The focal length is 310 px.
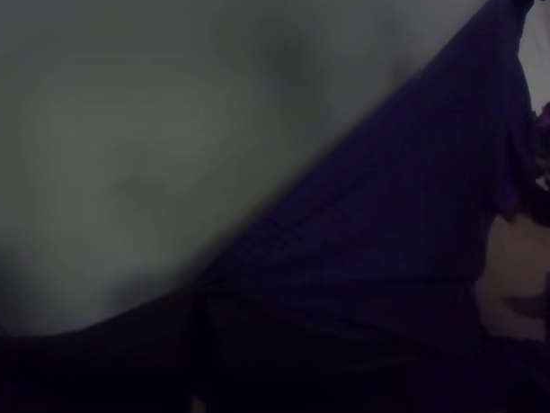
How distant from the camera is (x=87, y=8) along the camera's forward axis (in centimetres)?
42.7

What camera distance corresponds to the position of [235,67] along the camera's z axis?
56.3 centimetres

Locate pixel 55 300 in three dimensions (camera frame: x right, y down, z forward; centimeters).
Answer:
(-49.5, 22.2, 55.9)

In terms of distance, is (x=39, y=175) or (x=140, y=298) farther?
(x=140, y=298)

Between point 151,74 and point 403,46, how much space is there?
24.66 inches

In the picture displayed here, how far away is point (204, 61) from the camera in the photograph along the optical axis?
1.771 ft

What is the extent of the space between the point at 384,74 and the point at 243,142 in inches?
15.81

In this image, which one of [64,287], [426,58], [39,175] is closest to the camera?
[39,175]

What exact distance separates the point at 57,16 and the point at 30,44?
0.078 meters

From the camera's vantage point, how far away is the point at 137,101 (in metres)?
0.516

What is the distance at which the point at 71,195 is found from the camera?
515 mm

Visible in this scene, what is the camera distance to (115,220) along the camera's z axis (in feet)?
1.847

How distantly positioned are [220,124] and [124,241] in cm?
31.1

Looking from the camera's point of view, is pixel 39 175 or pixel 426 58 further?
pixel 426 58

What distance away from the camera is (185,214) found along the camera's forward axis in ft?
2.011

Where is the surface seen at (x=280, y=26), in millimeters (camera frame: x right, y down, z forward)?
(32, -370, 571)

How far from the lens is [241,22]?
1.775 ft
